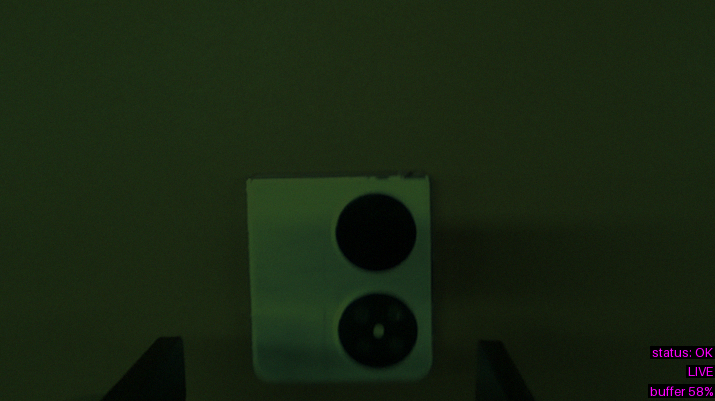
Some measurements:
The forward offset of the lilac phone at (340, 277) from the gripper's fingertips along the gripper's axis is 1.4 inches.
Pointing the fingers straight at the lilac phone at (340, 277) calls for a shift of 0.0 inches to the right and 0.6 inches up.
